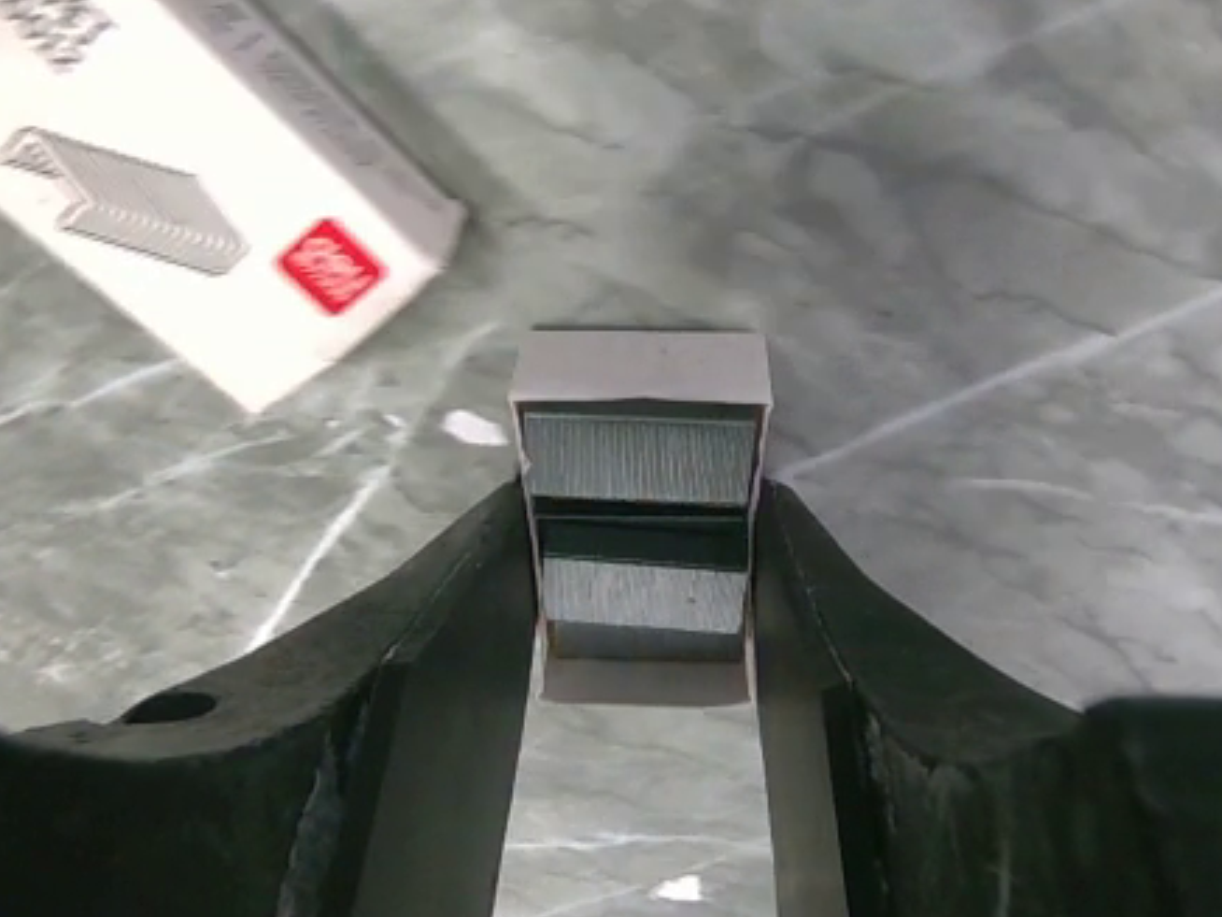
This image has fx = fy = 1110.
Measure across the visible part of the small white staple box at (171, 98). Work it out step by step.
Physical span ≈ 3.3 cm
Endpoints: (51, 251), (249, 0)
Span in pixels = √((249 − 51)² + (251 − 0)²) = 320 px
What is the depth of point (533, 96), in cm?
11.9
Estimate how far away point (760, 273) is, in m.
0.13
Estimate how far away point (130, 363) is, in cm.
13.9
